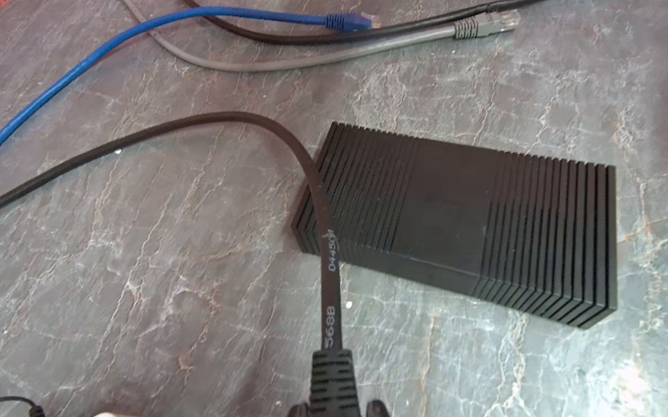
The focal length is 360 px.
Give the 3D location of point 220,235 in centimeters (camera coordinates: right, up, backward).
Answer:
(-6.7, -1.5, -21.3)

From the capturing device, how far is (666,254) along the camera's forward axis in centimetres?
16.7

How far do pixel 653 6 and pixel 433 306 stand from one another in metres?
0.252

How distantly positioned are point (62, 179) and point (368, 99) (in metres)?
0.223

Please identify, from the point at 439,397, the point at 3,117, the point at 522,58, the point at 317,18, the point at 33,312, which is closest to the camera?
the point at 439,397

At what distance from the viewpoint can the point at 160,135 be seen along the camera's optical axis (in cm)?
26.3

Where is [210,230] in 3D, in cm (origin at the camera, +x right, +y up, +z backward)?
(-7.5, -1.3, -21.6)

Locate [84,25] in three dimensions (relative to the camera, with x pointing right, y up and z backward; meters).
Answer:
(-0.241, 0.165, -0.352)

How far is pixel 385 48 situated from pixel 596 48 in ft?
0.451

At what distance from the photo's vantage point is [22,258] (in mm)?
229

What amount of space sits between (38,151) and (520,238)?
1.097 feet

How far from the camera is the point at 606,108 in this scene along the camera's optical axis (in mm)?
211

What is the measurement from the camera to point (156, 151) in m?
0.256

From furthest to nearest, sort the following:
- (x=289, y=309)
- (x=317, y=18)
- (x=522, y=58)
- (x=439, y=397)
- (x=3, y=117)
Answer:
(x=3, y=117) > (x=317, y=18) > (x=522, y=58) > (x=289, y=309) > (x=439, y=397)

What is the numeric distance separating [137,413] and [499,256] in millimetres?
185

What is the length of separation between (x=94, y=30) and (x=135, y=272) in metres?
0.257

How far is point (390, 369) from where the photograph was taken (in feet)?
0.536

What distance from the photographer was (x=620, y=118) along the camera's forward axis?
0.678ft

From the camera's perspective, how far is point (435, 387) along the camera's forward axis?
15.7 cm

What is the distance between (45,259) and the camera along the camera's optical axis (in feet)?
0.741

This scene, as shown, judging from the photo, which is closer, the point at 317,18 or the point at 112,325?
the point at 112,325

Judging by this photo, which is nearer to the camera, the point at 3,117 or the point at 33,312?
the point at 33,312

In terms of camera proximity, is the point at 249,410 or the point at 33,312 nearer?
the point at 249,410
